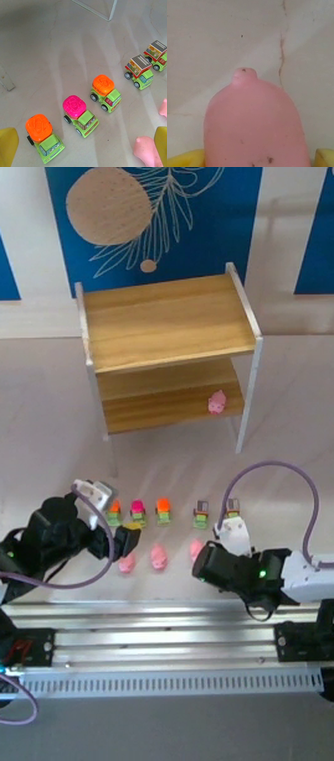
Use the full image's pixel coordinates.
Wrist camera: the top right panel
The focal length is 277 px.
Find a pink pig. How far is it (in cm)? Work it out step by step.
Pixel: (255, 150)
Edges: (204, 148), (308, 154)
Apparent size = √((308 - 204)² + (154 - 148)²) = 104 px
Actual size ≈ 3.0 cm
Depth = focal length · actual size / apparent size = 277 · 3.0 / 104 = 8.0 cm
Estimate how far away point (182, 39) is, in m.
0.101
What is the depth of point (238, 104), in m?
0.078
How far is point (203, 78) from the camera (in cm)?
9.9
